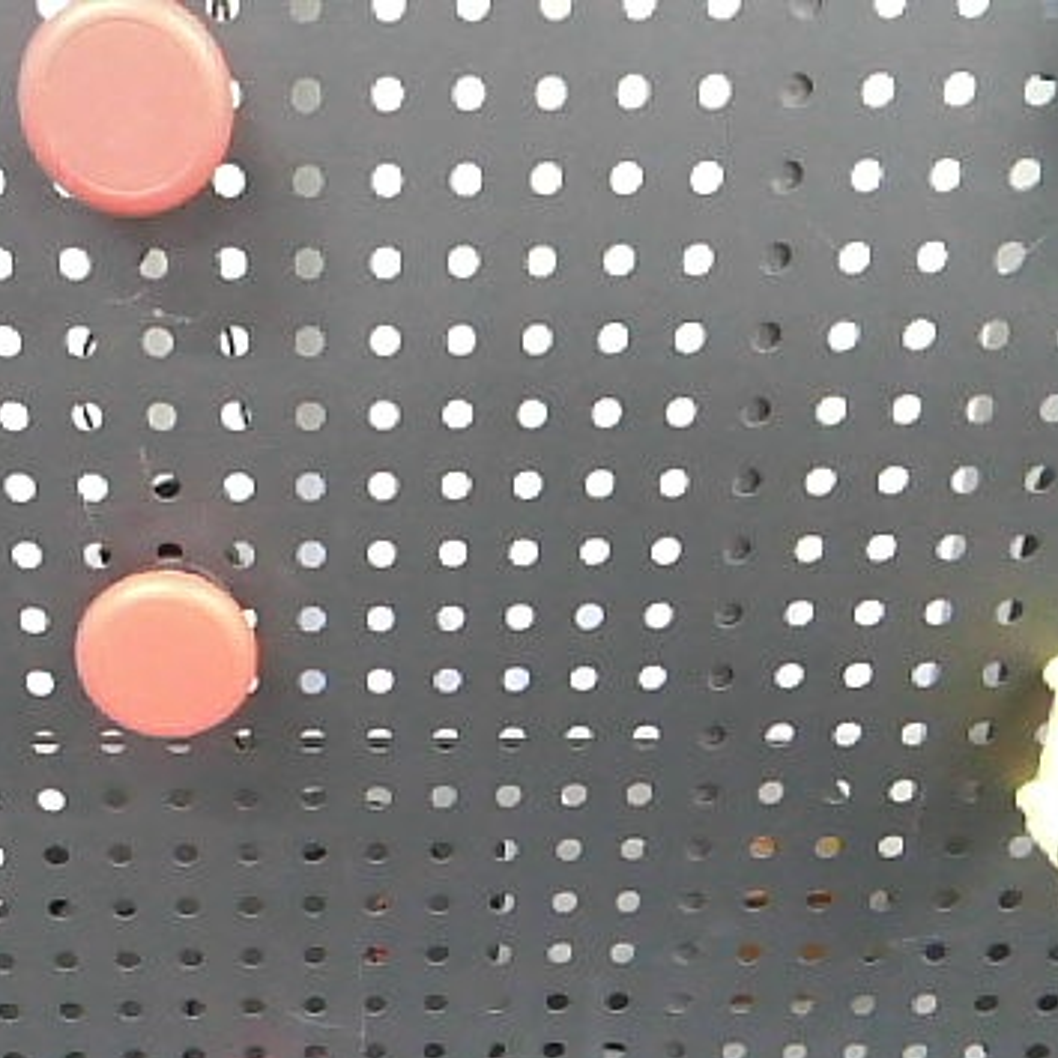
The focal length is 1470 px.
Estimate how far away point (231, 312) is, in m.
0.303
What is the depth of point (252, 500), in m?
0.322
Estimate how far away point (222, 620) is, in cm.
31.0
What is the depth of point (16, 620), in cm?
33.2
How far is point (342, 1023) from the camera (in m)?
0.386
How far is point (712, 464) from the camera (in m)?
0.318
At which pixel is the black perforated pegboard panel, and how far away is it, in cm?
(135, 715), 31.9 cm
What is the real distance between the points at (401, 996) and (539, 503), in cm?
13.7
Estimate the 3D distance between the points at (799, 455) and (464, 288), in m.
0.082
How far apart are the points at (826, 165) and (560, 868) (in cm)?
16.9
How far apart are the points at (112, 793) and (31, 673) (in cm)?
3.6
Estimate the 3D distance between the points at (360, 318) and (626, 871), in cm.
15.1
